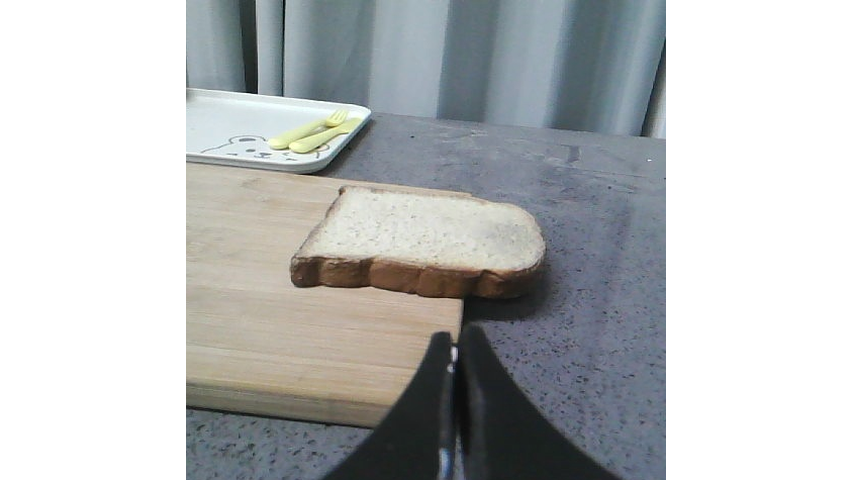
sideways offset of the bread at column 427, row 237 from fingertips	left by 2.0 centimeters
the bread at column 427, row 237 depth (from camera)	29.4 centimeters
